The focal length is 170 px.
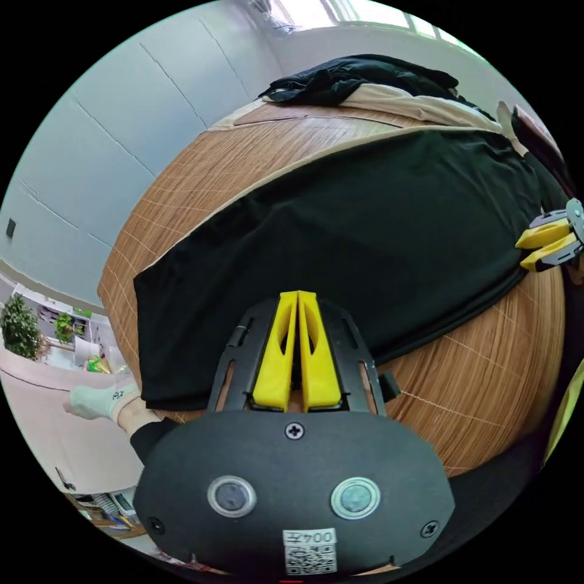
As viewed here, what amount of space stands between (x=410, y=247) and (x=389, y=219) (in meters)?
0.054

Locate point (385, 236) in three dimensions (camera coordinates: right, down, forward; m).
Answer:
(0.126, -0.084, 0.214)

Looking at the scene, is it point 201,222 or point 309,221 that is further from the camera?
point 201,222

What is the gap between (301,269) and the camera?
0.767 ft

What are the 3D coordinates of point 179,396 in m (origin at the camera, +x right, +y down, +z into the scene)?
(-0.209, 0.180, 0.235)

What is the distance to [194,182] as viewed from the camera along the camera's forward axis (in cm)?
43.0

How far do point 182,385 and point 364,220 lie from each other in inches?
15.69

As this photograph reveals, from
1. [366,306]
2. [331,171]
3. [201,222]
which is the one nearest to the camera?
[366,306]

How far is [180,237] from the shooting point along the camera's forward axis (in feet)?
1.181

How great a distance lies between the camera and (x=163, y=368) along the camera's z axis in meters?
0.256

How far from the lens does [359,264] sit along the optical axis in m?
0.215

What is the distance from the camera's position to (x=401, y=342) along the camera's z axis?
0.582ft

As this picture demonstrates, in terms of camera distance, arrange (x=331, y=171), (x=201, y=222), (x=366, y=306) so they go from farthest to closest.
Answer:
(x=201, y=222) → (x=331, y=171) → (x=366, y=306)

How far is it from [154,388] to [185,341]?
5.93 inches

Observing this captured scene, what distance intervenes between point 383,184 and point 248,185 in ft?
0.932

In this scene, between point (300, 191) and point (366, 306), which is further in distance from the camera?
point (300, 191)

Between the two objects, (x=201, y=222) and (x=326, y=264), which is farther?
(x=201, y=222)

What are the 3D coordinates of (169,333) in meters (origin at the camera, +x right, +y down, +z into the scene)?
(-0.243, 0.071, 0.273)

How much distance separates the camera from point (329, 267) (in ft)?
0.736

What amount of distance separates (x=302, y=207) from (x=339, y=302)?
0.547 feet

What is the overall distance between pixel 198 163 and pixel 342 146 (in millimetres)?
554

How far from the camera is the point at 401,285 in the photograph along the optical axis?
7.61 inches

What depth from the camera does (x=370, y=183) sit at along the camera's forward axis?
240 mm
